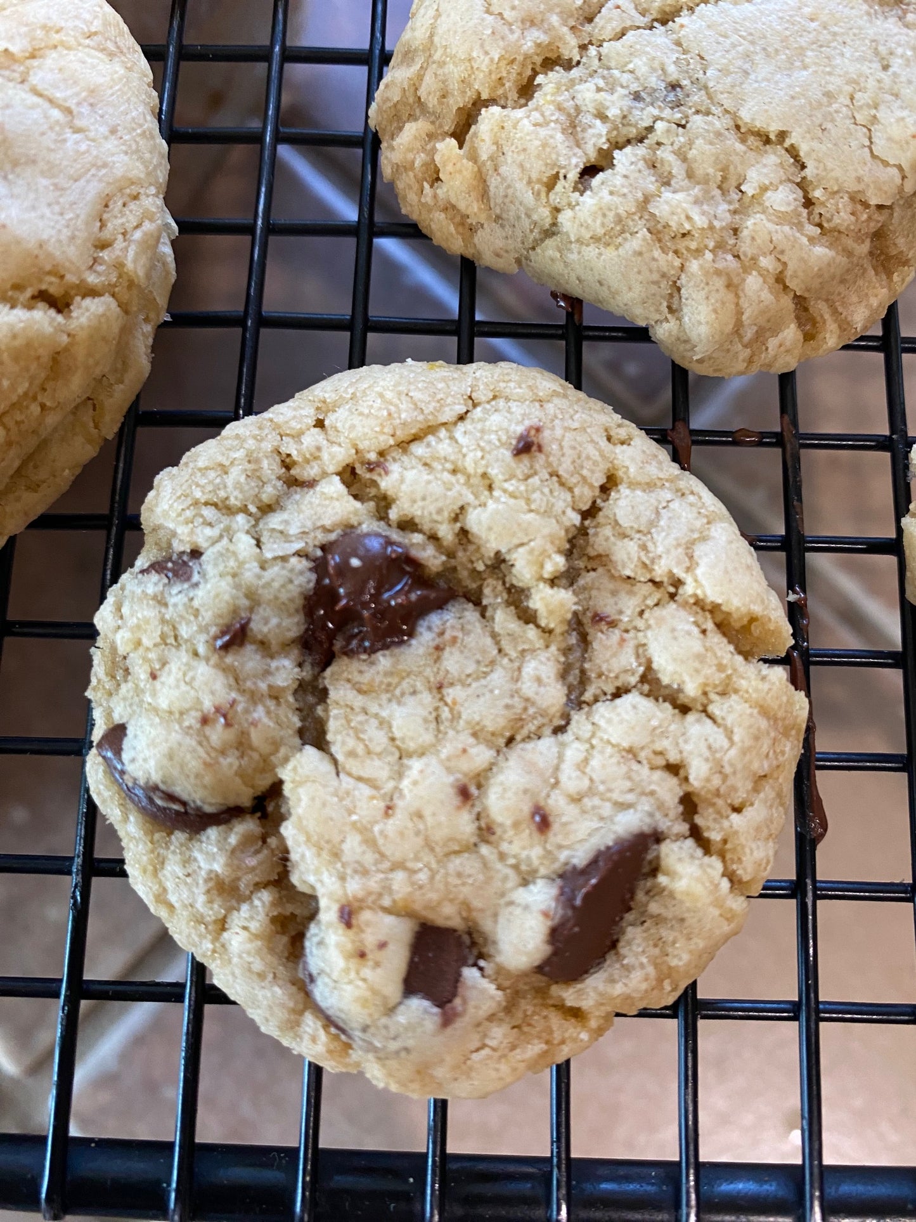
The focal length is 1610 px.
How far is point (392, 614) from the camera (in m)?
0.171
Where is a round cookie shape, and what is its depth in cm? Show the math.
Location: (441, 723)
Edges: (313, 387), (575, 1047)
Span in the image = √((575 − 313)² + (1047 − 387)²) = 710 px
Physical span ≈ 7.6 cm
Depth = focal length × physical span / span in the image = 1610 × 7.6 / 710 = 17.2 cm
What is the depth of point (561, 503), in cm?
17.6
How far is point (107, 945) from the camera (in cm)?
22.2
